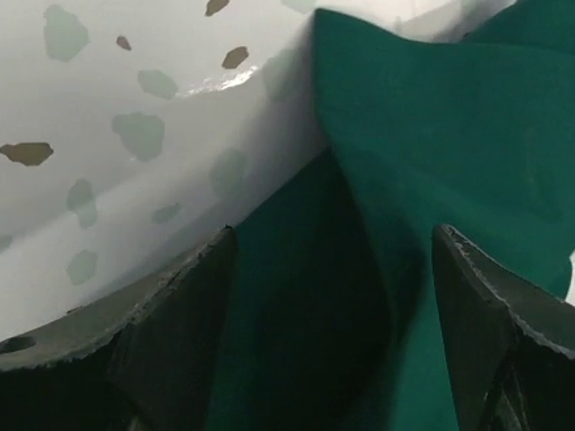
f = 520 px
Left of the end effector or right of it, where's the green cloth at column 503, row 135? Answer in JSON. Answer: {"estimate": "right"}
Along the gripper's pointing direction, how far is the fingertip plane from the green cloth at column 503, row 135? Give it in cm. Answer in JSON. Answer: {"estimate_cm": 7}
